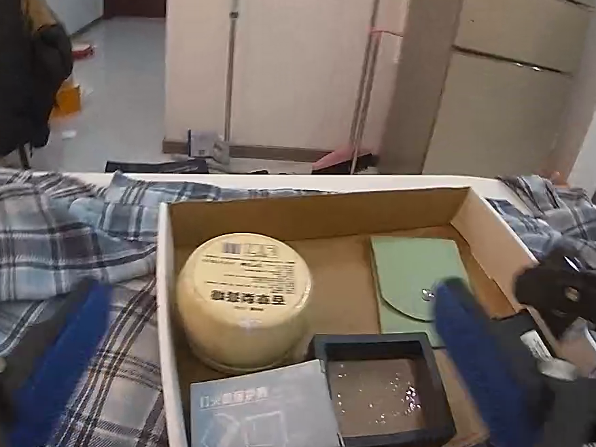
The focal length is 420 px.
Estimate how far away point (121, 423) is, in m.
0.17
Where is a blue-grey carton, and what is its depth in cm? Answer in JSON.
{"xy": [259, 418], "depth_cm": 15.6}
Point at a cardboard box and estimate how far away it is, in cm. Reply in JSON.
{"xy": [314, 204], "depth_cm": 28.7}
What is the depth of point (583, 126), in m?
1.37
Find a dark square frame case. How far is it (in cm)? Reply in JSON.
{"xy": [382, 391], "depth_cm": 20.0}
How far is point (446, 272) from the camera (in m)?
0.28
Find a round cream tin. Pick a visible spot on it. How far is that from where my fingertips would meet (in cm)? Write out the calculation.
Where the fingertips would meet: at (271, 272), depth ≈ 13.1 cm
Round cream tin: at (246, 296), depth ≈ 19.5 cm
Forward = object depth − fingertip depth = 19.5 − 13.1 = 6.4 cm
Right of the fingertips ≈ -1.2 cm
Down from the fingertips ≈ 3.0 cm
Distance = √(forward² + right² + down²) = √(6.4² + (-1.2)² + 3.0²) = 7.2 cm
